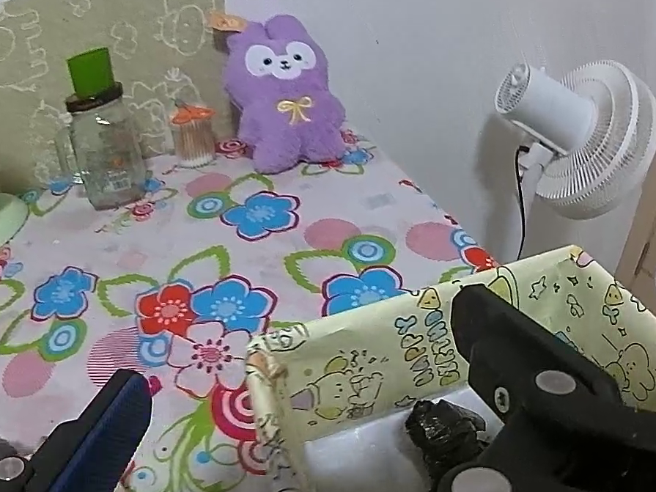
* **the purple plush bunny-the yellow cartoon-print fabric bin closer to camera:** The yellow cartoon-print fabric bin
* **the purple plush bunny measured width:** 11.7 cm
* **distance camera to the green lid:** 42.1 cm
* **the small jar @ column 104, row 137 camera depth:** 45.0 cm
